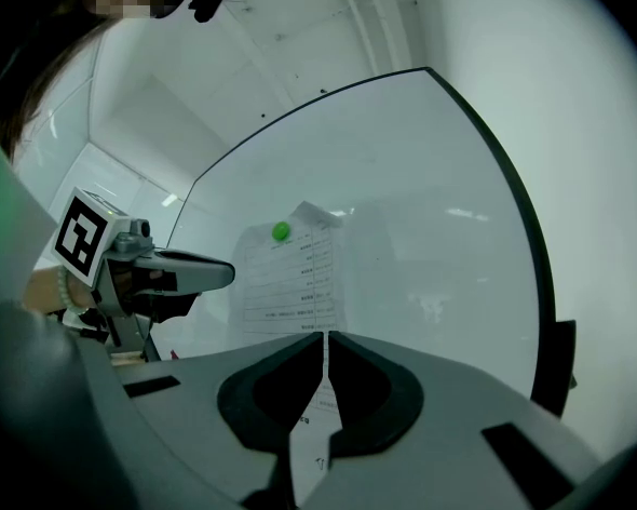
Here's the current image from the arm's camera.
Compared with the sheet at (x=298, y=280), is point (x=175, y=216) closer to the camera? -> no
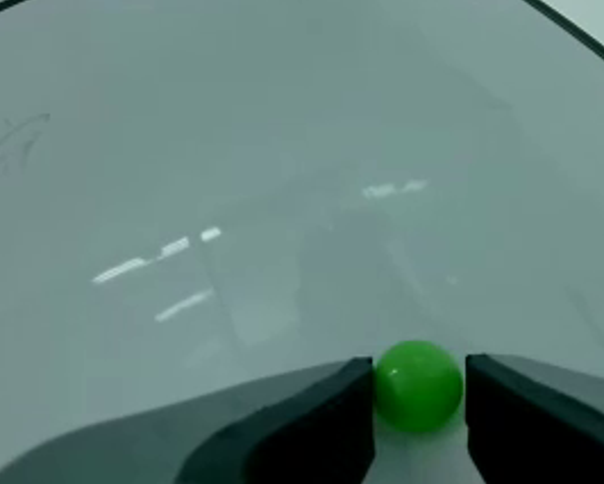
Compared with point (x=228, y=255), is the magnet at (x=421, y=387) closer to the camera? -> yes
